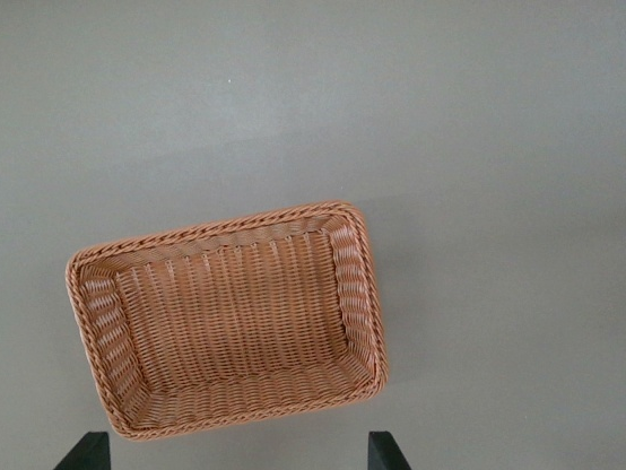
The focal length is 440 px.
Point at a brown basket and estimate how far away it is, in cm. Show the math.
Pixel: (235, 321)
Edge pixels: (86, 349), (377, 294)
Size in the image = √((377 - 86)² + (349 - 294)²) = 296 px
Physical size ≈ 34.3 cm
Distance = focal length × physical size / size in the image = 440 × 34.3 / 296 = 51.0 cm
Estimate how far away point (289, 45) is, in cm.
50.3
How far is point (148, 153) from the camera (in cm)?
52.4
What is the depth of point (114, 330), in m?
0.543
